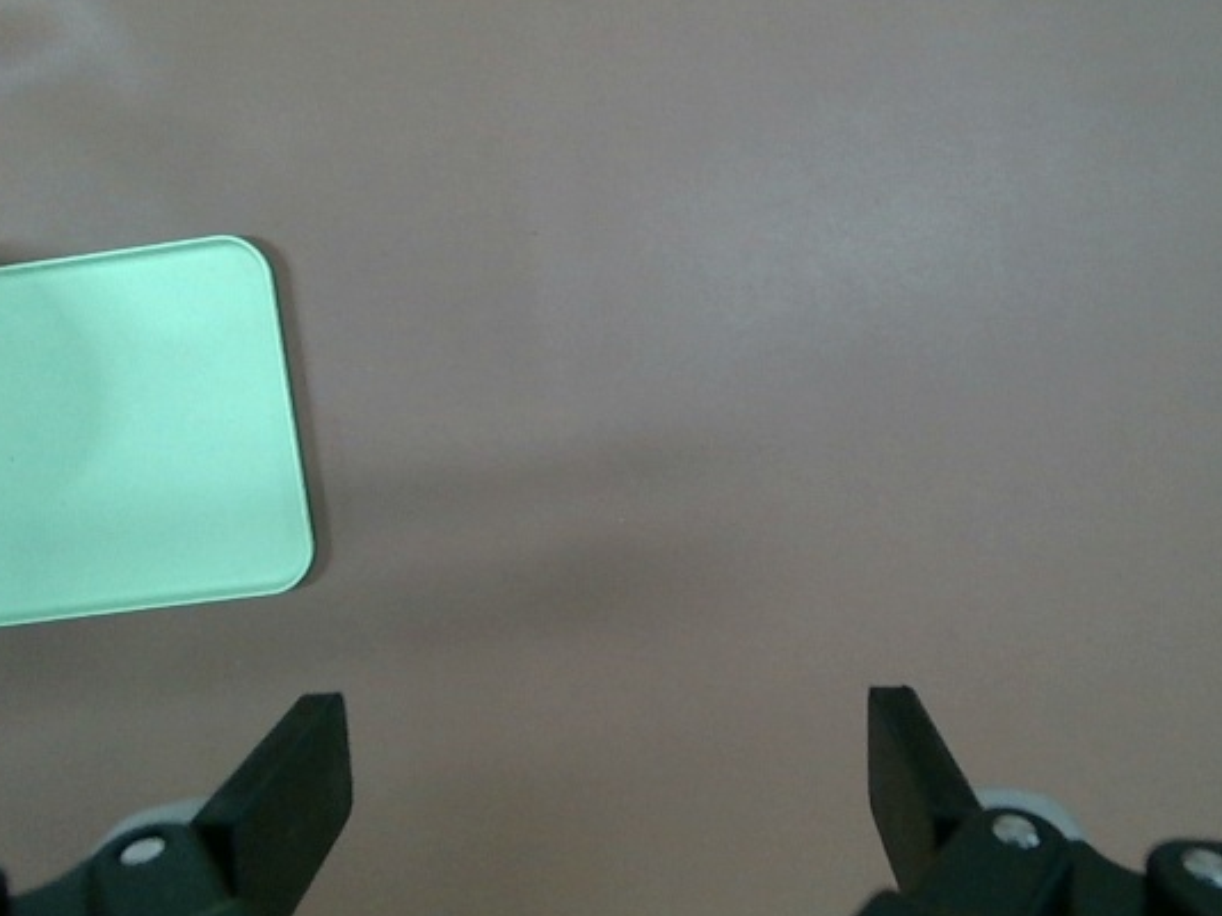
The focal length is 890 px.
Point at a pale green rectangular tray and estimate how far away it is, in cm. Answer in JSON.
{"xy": [117, 458], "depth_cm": 65.4}
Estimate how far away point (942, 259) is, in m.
0.620
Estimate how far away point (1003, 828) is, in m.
0.104
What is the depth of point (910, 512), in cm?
63.2
